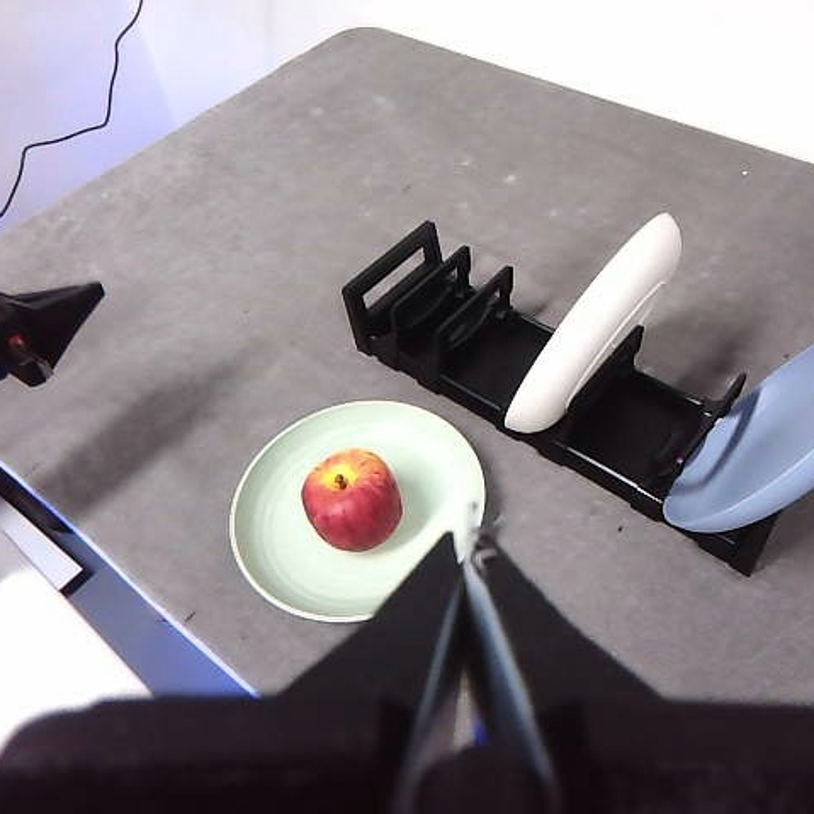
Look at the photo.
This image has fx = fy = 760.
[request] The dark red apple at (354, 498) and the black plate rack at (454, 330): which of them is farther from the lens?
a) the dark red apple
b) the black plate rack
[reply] b
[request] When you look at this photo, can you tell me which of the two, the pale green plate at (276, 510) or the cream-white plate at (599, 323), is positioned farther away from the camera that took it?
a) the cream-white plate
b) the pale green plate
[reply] b
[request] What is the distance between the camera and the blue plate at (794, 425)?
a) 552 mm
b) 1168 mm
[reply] a
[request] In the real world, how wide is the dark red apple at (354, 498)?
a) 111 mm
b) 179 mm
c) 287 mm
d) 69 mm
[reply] d
